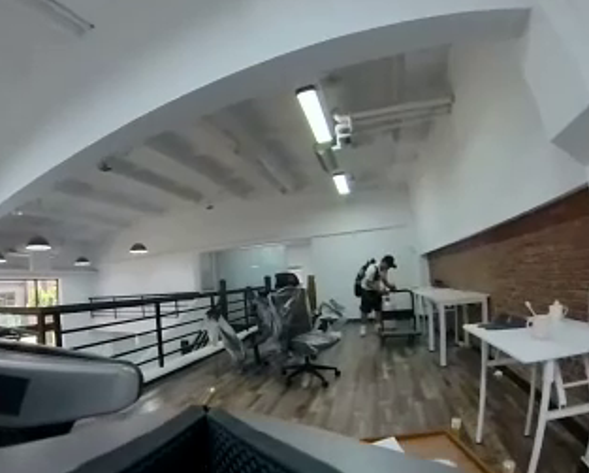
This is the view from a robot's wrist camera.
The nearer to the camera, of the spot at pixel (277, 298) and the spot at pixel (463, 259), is the spot at pixel (277, 298).
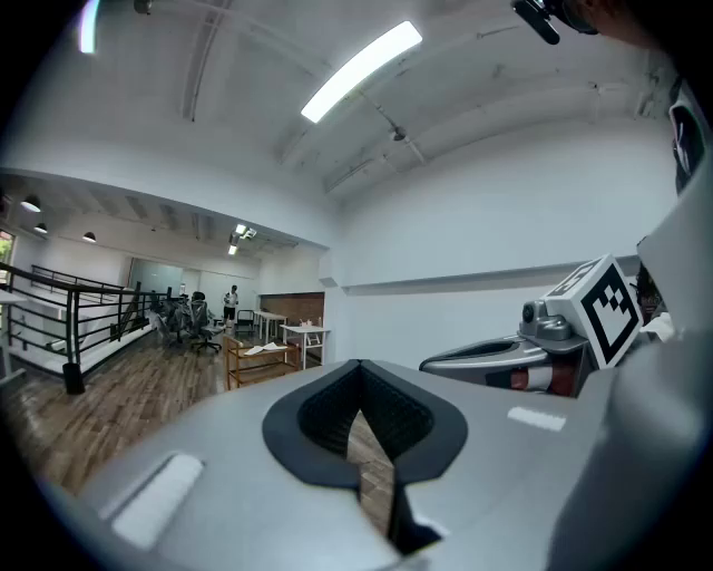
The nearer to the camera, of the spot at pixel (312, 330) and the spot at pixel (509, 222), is the spot at pixel (509, 222).
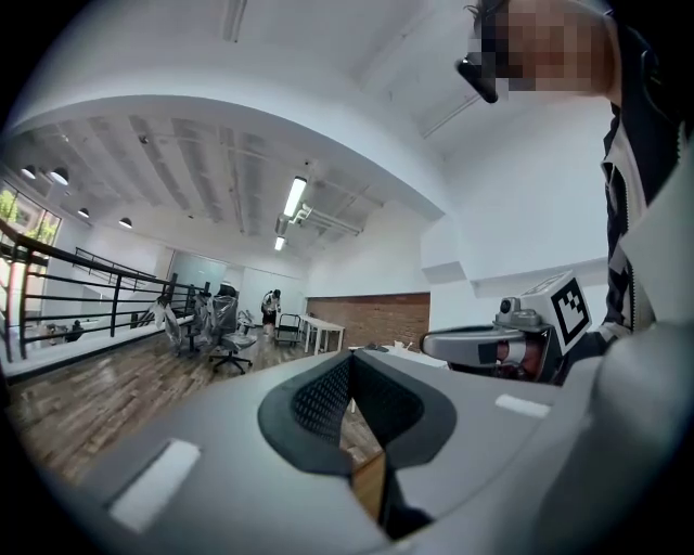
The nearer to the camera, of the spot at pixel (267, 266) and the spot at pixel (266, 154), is the spot at pixel (266, 154).
